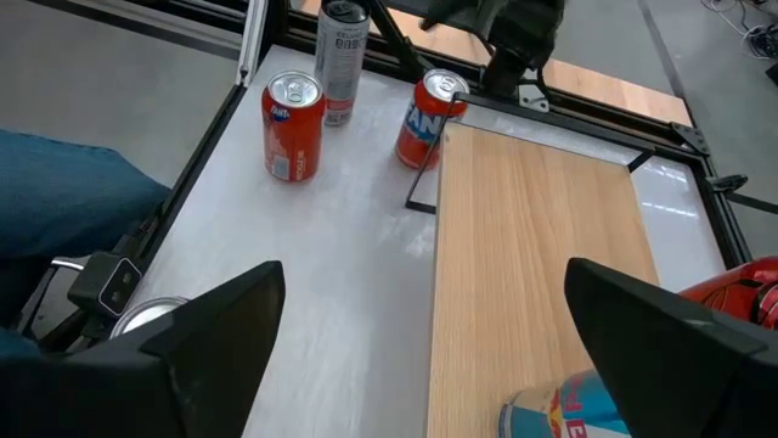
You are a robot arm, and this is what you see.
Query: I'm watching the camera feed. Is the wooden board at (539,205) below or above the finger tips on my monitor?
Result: above
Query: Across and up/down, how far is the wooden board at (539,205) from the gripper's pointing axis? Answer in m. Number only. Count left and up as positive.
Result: (-0.122, -0.058)
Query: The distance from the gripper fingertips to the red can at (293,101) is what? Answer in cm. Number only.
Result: 31.9
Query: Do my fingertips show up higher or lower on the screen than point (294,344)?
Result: higher
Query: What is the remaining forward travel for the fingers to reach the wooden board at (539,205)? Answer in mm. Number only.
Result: 234
